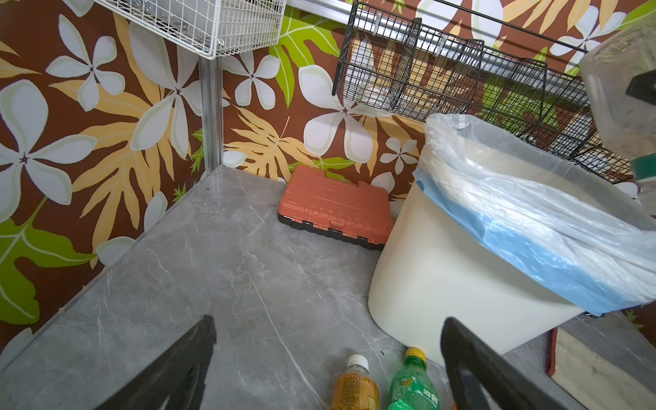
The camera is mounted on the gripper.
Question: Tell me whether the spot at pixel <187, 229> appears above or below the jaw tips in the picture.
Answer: The spot at pixel <187, 229> appears above the jaw tips in the picture.

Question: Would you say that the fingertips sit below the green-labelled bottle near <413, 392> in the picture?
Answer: No.

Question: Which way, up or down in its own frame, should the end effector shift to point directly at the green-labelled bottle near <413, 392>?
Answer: The gripper should go down.

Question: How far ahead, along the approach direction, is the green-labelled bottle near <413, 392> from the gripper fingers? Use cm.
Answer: Estimated 9.5 centimeters.

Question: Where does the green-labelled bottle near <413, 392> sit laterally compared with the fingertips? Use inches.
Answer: It's 4.3 inches right.

